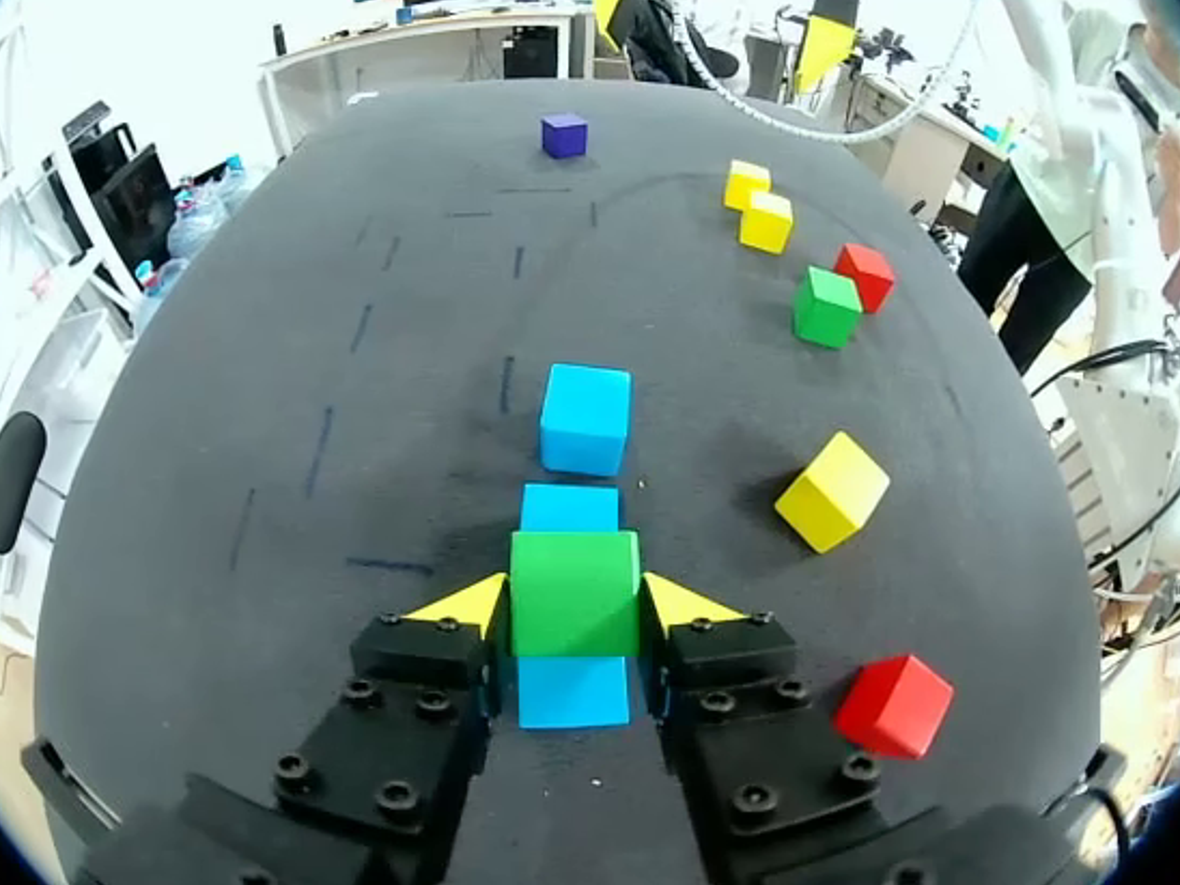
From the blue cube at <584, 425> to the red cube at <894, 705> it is 15.1 centimeters.
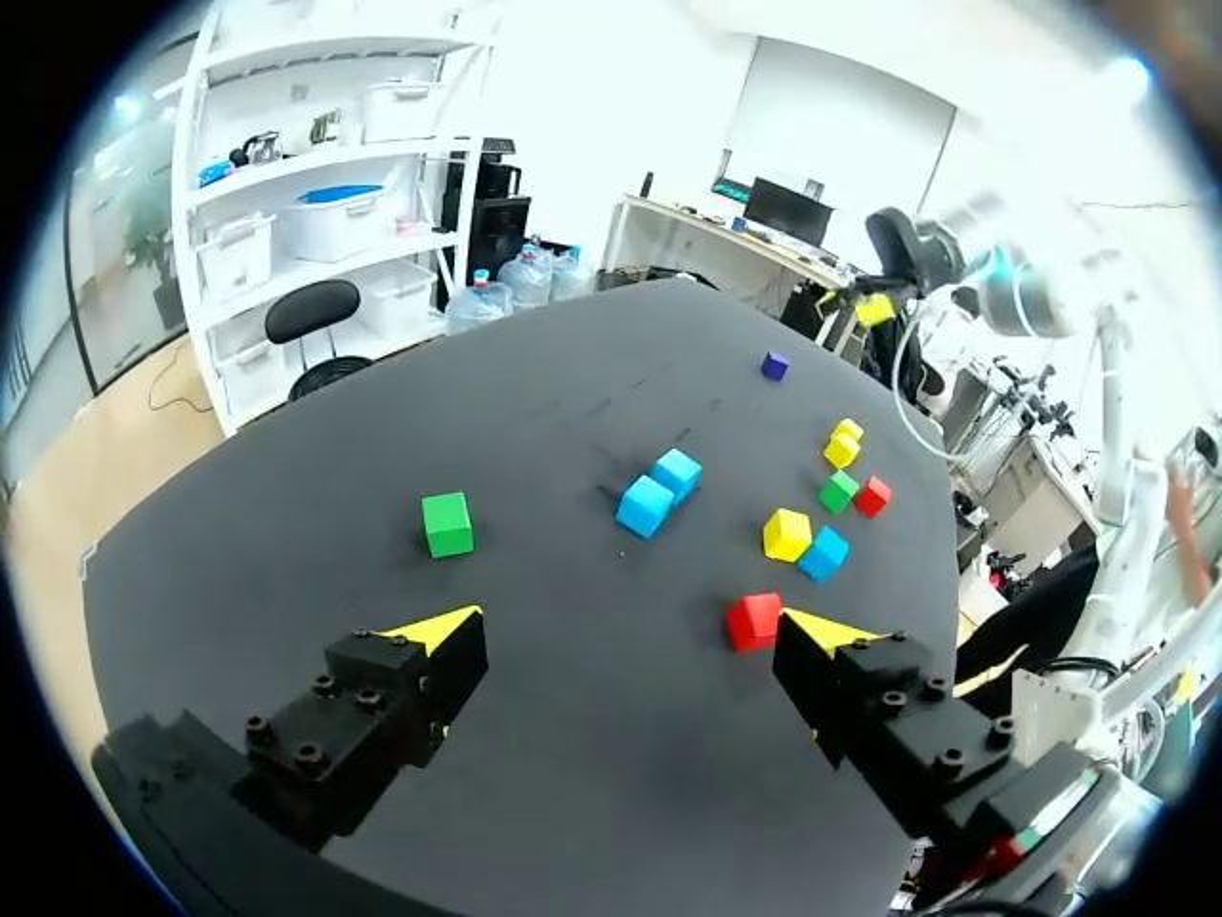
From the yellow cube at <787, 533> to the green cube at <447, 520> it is 25.2 centimeters.
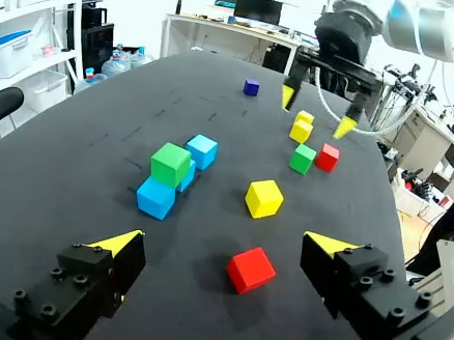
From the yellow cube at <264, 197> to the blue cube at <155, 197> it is 11.5 centimeters.
